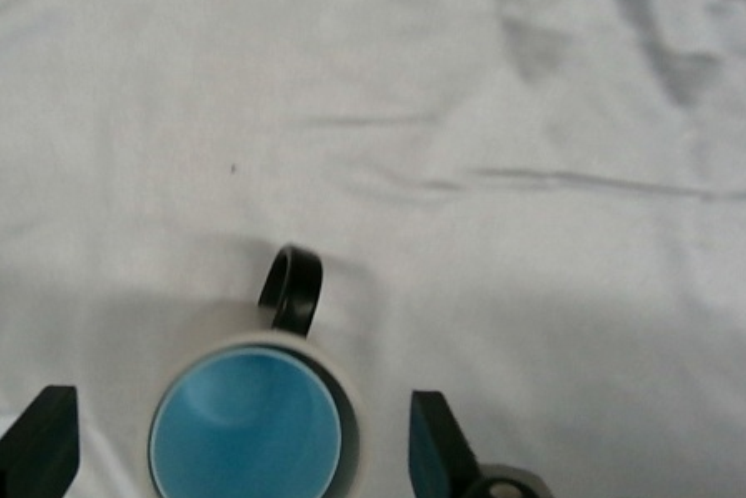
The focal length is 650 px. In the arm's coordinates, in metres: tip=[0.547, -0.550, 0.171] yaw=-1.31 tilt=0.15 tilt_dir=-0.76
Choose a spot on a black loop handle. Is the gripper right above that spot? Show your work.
Black loop handle: at (297, 275)
Where the gripper would land: (229, 336)
Error right in the image ≈ 0.030 m
Error up in the image ≈ 0.022 m
Image right, in the arm's axes = (cos(yaw), sin(yaw)) = (cos(-1.31), sin(-1.31)) = (0.258, -0.966)
Image up, in the arm's axes = (-sin(yaw), cos(yaw)) = (0.966, 0.258)
Move = error right × image right + error up × image up = 0.030 × (0.258, -0.966) + 0.022 × (0.966, 0.258) = (0.029, -0.023) m
Target = tip + move = (0.547, -0.550) + (0.029, -0.023) = (0.576, -0.573) m
Length of the move = √(0.029² + (-0.023)²) = 0.037 m
Lined up (within 0.02 m)? 0.037 ≥ 0.02, so no
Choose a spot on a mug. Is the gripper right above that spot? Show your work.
Mug: at (255, 457)
Where the gripper would land: (229, 336)
Error right in the image ≈ 0.011 m
Error up in the image ≈ -0.062 m
Image right, in the arm's axes = (cos(yaw), sin(yaw)) = (cos(-1.31), sin(-1.31)) = (0.258, -0.966)
Image up, in the arm's axes = (-sin(yaw), cos(yaw)) = (0.966, 0.258)
Move = error right × image right + error up × image up = 0.011 × (0.258, -0.966) + (-0.062) × (0.966, 0.258) = (-0.057, -0.027) m
Target = tip + move = (0.547, -0.550) + (-0.057, -0.027) = (0.490, -0.577) m
Length of the move = √((-0.057)² + (-0.027)²) = 0.063 m
Lined up (within 0.02 m)? 0.063 ≥ 0.02, so no
